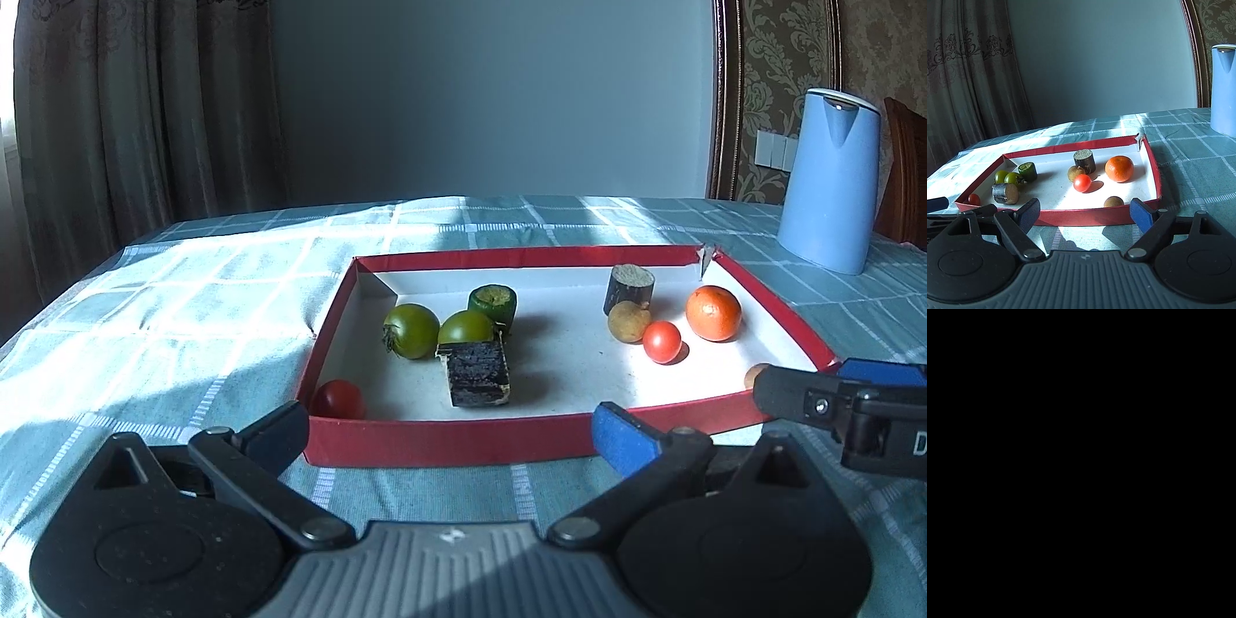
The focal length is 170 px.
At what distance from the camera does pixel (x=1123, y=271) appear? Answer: ~1.8 inches
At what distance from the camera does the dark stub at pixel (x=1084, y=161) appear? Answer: ~11.5 inches
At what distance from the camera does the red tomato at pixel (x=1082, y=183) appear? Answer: ~10.2 inches
